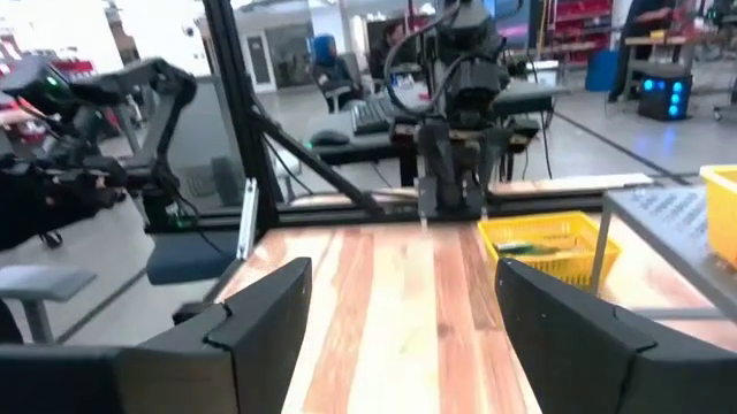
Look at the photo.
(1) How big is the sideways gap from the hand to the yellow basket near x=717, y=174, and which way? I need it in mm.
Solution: 220 mm to the right.
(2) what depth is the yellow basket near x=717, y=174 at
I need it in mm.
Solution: Approx. 246 mm.
